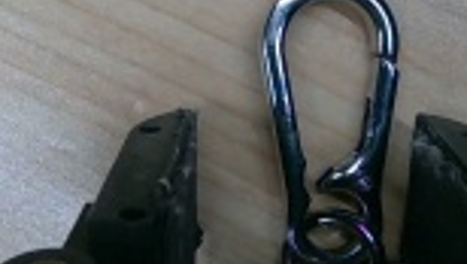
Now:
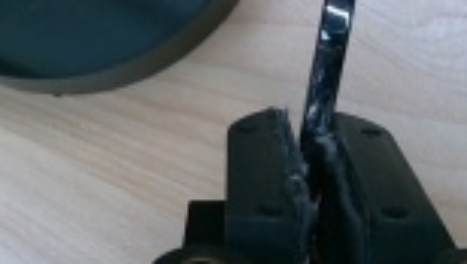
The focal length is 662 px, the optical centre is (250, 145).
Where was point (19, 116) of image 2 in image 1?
out of view
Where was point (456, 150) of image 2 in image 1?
out of view
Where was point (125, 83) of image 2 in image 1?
out of view
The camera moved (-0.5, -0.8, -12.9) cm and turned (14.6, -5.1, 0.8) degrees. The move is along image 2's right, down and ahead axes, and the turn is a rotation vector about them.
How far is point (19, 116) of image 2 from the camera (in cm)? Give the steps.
In image 1: out of view, so can't triangulate
Depth by eye ≈ 24.5 cm
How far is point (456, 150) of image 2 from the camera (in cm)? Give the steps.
In image 1: out of view, so can't triangulate
Depth by eye ≈ 23.3 cm
